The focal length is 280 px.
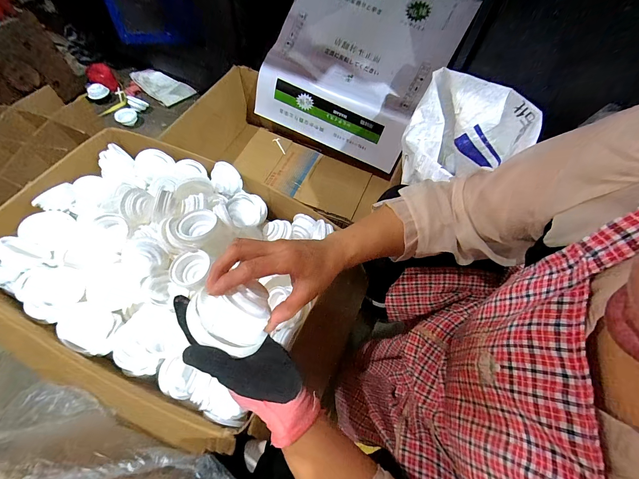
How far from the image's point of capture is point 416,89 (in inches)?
37.97

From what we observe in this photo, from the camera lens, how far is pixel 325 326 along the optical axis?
812 mm

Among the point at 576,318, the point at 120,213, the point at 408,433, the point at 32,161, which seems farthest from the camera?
the point at 32,161

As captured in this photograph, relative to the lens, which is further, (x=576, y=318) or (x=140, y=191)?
(x=140, y=191)

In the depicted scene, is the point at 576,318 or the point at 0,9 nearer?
the point at 576,318

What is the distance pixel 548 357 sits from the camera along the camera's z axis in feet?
0.698

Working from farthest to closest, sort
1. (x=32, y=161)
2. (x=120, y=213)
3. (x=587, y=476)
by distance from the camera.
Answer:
(x=32, y=161)
(x=120, y=213)
(x=587, y=476)

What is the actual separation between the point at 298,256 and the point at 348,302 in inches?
21.88

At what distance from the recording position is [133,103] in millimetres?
1179

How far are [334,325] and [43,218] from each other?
73.2 centimetres

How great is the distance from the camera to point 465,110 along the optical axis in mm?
757

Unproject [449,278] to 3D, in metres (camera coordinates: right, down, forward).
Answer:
(0.210, 0.063, 0.453)

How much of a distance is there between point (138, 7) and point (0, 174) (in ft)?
2.480

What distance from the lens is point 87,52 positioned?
1.304 m

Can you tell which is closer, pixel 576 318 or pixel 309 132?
pixel 576 318

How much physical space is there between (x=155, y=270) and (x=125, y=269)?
0.064 m

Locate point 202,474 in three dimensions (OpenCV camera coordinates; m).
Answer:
(-0.205, 0.413, 0.493)

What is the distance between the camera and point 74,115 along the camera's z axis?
3.108 ft

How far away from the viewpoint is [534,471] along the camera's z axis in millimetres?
204

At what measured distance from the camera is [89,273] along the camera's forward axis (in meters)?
0.553

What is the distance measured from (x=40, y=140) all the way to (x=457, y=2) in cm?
148.2

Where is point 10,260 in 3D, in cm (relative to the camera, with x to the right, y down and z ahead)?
(-59.9, 4.2, 54.5)

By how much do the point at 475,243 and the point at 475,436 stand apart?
0.215 meters
